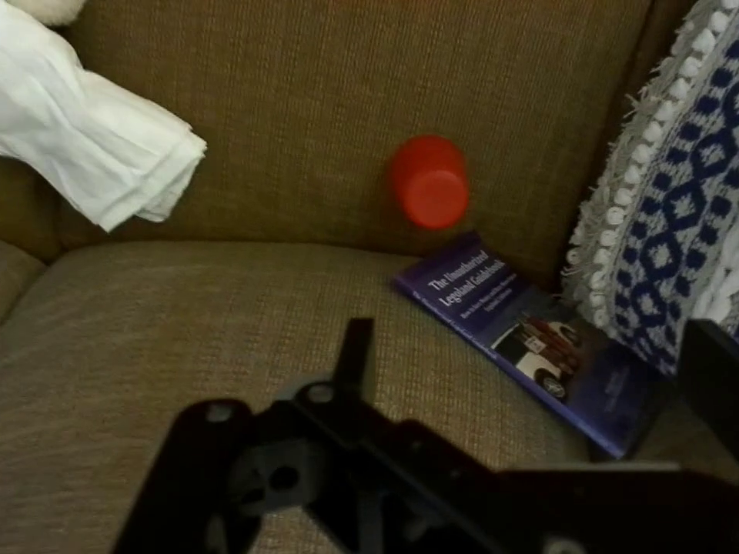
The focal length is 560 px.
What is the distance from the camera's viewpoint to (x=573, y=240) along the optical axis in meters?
0.553

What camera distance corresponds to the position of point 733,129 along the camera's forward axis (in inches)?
15.59

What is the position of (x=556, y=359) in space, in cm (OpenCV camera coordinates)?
(15.9, 7.0, 46.8)

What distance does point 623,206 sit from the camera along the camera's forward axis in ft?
1.595

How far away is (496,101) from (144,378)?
1.252ft

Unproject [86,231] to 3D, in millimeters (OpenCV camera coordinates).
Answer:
(-279, -45, 587)

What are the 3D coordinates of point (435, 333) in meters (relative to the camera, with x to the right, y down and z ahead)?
(0.054, 0.046, 0.454)

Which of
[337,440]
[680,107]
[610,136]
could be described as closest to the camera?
[337,440]

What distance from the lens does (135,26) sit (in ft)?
1.668

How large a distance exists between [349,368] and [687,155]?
412 millimetres

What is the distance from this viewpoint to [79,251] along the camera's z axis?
0.585 m

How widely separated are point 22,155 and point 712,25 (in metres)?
0.588

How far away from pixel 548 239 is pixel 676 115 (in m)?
0.178

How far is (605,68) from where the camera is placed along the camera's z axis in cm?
51.8

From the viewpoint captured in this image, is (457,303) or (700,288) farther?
(457,303)

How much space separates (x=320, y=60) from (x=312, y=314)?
0.232m

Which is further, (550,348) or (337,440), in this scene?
(550,348)

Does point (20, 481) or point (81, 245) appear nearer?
point (20, 481)

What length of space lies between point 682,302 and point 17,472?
469mm

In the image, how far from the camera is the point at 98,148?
19.62 inches

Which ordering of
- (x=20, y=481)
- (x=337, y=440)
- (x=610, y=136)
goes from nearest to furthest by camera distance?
(x=337, y=440) < (x=20, y=481) < (x=610, y=136)

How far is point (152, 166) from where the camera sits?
1.678 ft

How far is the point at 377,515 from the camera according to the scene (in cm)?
9.8
